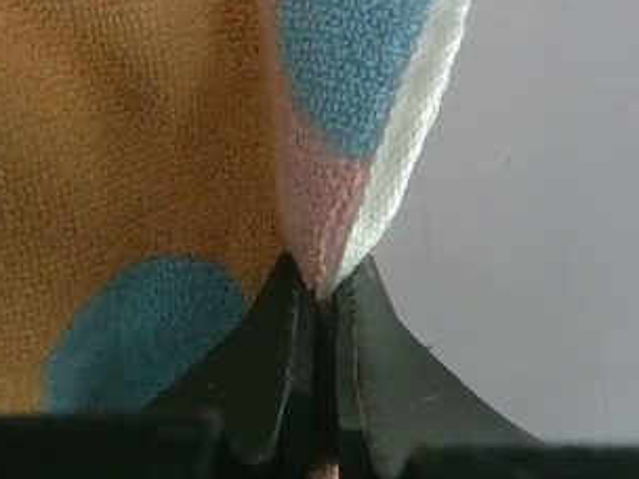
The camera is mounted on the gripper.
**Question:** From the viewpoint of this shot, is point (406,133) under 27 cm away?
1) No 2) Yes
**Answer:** 2

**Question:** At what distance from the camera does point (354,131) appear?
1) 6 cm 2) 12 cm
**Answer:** 2

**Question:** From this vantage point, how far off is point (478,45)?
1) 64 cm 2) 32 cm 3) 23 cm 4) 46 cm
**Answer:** 2

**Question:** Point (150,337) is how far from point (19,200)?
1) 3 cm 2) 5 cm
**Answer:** 1

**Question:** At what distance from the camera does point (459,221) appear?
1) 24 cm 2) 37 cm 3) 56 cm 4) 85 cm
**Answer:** 2

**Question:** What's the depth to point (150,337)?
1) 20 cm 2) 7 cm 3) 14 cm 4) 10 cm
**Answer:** 3

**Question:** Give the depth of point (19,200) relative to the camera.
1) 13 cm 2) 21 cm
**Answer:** 1

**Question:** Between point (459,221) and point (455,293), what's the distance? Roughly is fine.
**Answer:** 4 cm

